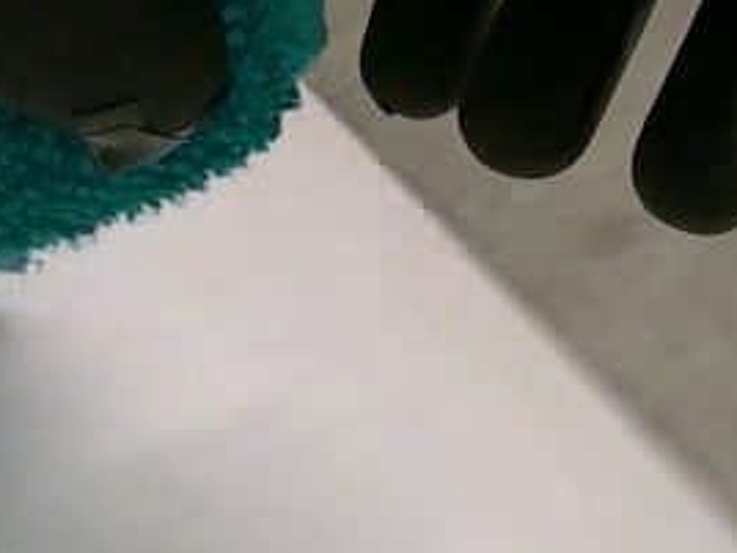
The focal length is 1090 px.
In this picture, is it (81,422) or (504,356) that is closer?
(81,422)

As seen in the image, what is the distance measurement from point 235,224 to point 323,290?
0.053 meters

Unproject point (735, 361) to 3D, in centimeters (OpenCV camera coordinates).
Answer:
(20.9, 4.8, 62.1)

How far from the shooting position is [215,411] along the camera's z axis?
415mm

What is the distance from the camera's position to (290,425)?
0.437 meters

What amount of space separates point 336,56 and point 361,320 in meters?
0.235

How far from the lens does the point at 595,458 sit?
0.589 meters

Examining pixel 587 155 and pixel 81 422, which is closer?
pixel 81 422

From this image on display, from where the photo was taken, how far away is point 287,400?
0.448 meters

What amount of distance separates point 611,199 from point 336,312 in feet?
0.669

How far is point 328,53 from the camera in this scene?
0.702 m

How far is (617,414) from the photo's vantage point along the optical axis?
0.649 metres

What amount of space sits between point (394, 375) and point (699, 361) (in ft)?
0.700

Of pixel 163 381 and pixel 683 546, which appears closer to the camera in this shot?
pixel 163 381

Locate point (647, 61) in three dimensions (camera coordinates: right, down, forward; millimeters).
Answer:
(159, -123, 611)

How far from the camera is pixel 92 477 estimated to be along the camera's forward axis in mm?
353

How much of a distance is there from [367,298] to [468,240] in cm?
14.8

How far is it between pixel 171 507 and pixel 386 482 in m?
0.111

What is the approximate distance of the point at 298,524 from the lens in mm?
399

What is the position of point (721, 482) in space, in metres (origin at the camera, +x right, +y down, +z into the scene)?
(0.205, 0.119, 0.638)

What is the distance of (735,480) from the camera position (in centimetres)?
63.4
